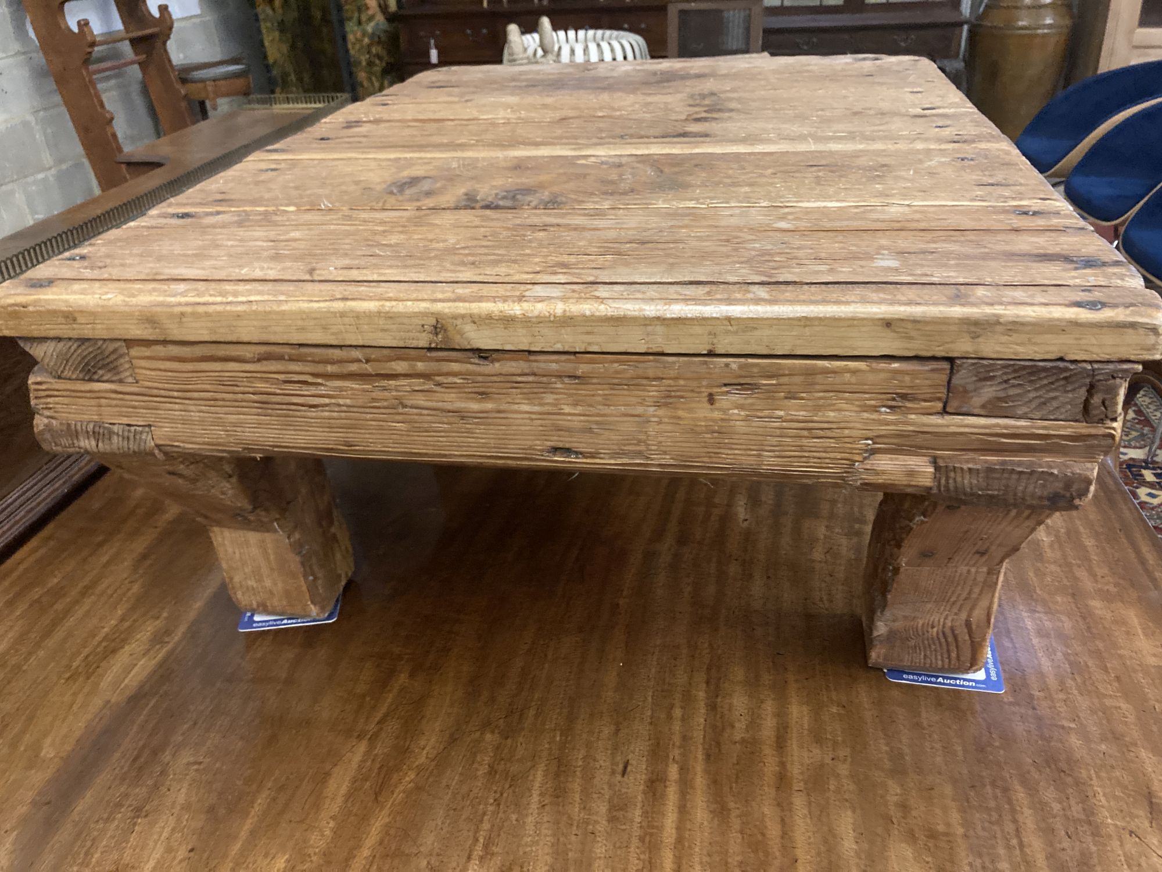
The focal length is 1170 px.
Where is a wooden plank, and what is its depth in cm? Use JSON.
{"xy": [584, 247], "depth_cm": 79.5}
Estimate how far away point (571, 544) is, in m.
1.118
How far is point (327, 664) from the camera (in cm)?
98.1
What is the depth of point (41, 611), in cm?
106.4
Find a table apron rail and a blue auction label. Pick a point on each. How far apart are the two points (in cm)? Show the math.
Table apron rail: at (601, 413), depth ~ 75.9 cm
Blue auction label: at (957, 678), depth ~ 92.5 cm
Difference in the image plane ~ 35.1 cm
Depth difference = 92.5 - 75.9 = 16.6 cm
Total distance = sqrt(difference in the image plane**2 + depth difference**2) = sqrt(35.1**2 + 16.6**2) = 38.8 cm
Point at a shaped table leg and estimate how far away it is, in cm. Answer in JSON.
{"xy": [260, 523], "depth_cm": 94.1}
